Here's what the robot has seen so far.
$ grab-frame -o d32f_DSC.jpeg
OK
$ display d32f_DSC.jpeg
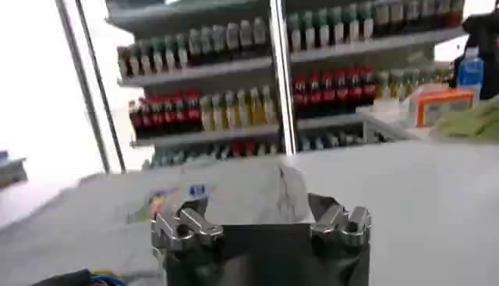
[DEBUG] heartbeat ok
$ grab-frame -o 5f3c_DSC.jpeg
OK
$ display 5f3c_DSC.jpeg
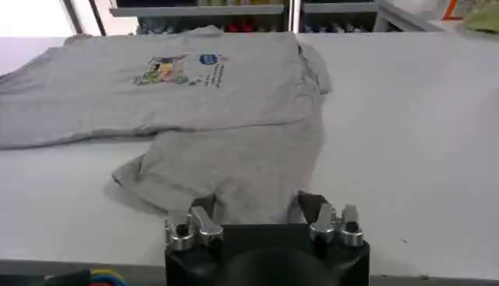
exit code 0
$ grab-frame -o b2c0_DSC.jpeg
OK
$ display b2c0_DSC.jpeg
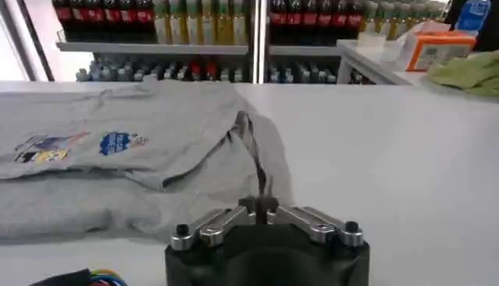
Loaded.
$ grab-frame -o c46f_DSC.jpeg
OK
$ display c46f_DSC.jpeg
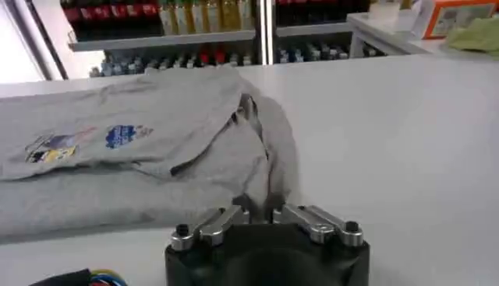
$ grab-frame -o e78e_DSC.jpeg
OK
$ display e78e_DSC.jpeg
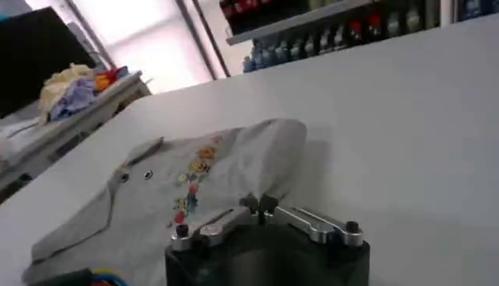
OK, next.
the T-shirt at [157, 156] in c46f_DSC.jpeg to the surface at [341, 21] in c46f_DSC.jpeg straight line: 117 centimetres
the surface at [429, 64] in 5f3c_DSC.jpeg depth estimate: 47 centimetres
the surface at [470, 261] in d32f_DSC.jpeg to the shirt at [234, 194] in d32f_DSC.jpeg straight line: 31 centimetres
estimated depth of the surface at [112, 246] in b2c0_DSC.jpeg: 21 centimetres
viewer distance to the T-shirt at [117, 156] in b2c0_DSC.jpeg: 31 centimetres
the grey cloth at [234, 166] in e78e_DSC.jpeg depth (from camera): 27 centimetres
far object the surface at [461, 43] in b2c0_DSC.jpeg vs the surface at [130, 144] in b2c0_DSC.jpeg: The surface at [461, 43] in b2c0_DSC.jpeg
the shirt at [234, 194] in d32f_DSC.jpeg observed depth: 44 centimetres
